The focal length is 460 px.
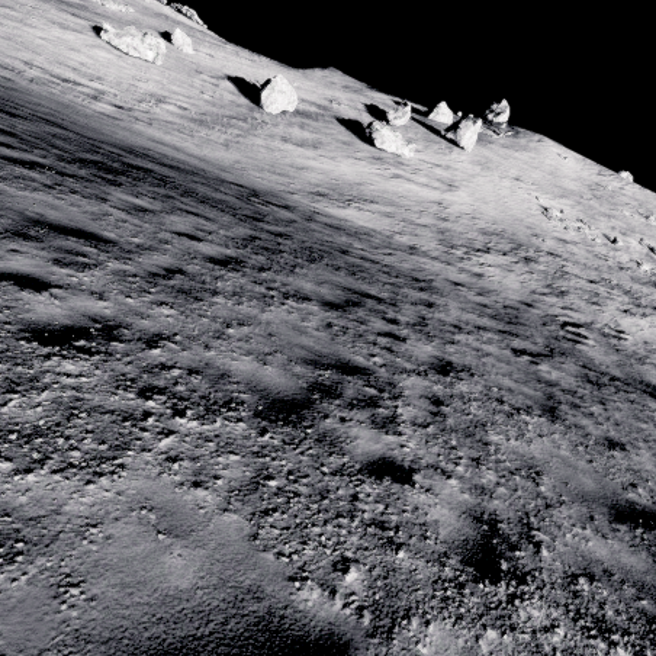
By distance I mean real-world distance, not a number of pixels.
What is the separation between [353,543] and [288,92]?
3107 cm

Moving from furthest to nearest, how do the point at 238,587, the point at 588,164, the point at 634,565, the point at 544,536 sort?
the point at 588,164, the point at 634,565, the point at 544,536, the point at 238,587

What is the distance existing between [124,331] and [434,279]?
1224 cm

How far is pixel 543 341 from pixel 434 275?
3.93 metres

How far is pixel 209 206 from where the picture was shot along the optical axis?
11.2 meters

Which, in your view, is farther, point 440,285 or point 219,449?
point 440,285

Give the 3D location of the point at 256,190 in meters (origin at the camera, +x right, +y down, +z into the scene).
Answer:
(-2.62, -4.87, 16.47)

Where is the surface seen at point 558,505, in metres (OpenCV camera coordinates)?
(2.54, 2.00, 5.48)

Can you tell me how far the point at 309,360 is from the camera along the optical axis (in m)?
5.90

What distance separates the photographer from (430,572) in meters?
3.51

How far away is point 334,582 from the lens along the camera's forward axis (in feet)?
9.79

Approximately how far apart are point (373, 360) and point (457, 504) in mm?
2712

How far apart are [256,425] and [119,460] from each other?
135cm

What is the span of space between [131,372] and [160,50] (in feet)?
97.0

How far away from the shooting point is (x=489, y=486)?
513cm

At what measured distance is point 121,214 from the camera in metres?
7.76

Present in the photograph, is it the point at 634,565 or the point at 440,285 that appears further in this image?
the point at 440,285

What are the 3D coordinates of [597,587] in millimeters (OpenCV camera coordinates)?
(2375, 2320, 4389)

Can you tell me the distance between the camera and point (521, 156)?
175 feet

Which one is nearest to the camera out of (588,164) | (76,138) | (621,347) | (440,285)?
(76,138)

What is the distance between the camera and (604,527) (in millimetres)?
5533

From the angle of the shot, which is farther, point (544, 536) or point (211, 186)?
point (211, 186)

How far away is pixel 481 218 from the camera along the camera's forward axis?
2787 centimetres
